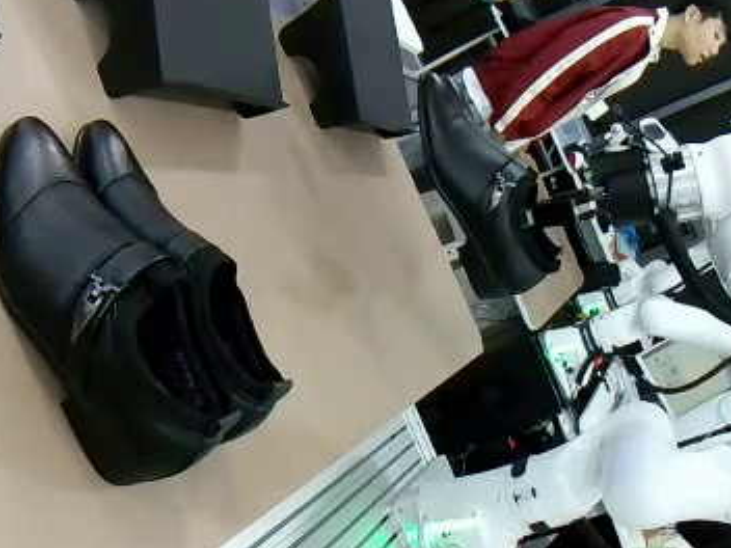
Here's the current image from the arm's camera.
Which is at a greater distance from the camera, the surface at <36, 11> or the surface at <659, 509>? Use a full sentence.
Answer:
Depth comparison of the surface at <36, 11> and the surface at <659, 509>: the farther is the surface at <659, 509>.
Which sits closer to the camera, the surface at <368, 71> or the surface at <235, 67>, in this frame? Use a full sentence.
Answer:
In this photo, of the surface at <368, 71> and the surface at <235, 67>, the one closer to the camera is the surface at <235, 67>.
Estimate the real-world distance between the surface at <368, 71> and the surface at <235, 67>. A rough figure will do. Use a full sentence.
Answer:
Measured point to point, the surface at <368, 71> and the surface at <235, 67> are 14 in apart.
